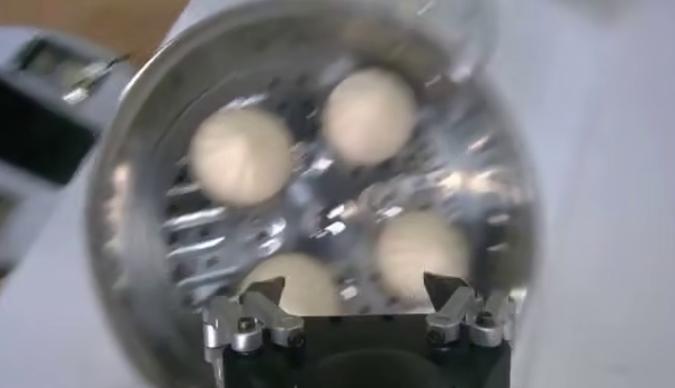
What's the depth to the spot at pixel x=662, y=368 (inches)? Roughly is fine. About 20 in
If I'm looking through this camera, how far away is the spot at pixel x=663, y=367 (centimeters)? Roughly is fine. About 50 cm
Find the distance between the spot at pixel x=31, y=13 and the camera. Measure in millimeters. About 1194 mm
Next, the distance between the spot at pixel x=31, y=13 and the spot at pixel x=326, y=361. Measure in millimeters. About 1569 mm
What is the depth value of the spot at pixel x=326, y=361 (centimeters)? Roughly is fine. About 13 cm
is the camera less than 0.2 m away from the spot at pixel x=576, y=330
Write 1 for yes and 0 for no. 0
